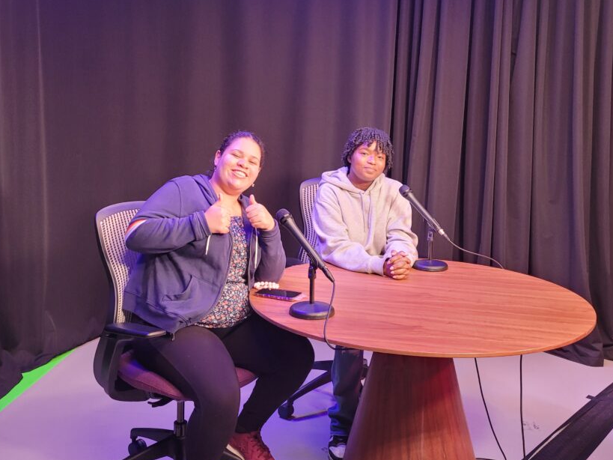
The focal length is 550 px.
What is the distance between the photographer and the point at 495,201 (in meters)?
3.28

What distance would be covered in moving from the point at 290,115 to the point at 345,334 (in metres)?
2.03

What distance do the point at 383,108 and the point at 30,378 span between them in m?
2.39

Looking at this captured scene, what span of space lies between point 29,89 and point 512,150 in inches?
107

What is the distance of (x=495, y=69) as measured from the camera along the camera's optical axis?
318cm

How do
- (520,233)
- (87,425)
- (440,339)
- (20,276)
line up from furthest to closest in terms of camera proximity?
(520,233) → (20,276) → (87,425) → (440,339)

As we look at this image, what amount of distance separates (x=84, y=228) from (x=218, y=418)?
1.88m

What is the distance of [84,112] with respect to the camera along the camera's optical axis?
3.00 m

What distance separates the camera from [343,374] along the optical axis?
89.3 inches

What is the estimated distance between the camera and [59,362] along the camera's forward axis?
2.94m

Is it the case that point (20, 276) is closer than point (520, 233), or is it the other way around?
point (20, 276)

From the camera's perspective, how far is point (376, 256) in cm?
226

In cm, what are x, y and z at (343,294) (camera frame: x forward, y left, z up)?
(186, -12, -22)

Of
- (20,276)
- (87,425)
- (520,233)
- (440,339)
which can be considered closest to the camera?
(440,339)

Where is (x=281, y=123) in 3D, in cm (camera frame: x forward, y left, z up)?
(324, 15, 63)

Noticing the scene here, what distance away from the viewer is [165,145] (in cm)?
324

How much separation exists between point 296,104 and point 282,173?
1.36ft

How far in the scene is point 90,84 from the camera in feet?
9.82

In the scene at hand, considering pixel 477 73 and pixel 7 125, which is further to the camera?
pixel 477 73

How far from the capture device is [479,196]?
3.34 meters

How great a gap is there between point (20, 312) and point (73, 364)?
0.39m

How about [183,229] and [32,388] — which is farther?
[32,388]

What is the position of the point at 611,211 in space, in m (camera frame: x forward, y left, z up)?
(3.37, -1.81, 0.11)
